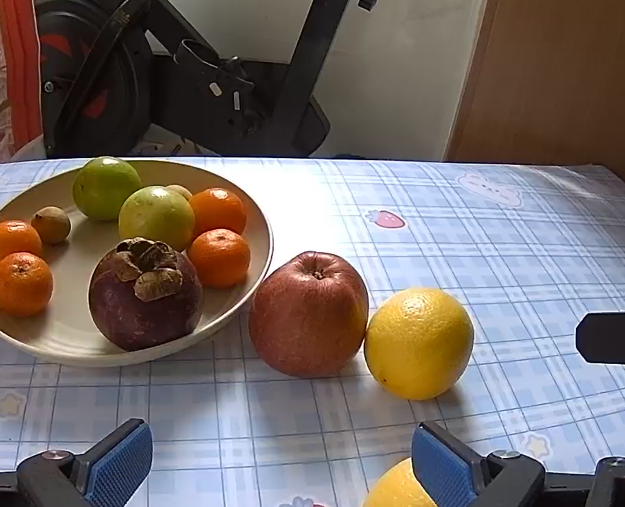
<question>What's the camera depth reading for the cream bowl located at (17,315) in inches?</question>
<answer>Roughly 9.9 inches.</answer>
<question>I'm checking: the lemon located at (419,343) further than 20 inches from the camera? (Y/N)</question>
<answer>N.</answer>
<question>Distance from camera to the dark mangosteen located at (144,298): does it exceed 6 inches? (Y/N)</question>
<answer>Y.</answer>
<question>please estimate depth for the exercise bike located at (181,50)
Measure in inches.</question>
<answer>Roughly 30.6 inches.</answer>
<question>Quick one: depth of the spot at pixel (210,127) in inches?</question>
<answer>Roughly 43.1 inches.</answer>
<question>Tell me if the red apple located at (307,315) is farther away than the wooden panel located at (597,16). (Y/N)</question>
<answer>N.</answer>
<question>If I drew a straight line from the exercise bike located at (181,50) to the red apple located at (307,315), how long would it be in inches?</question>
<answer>Roughly 27.2 inches.</answer>
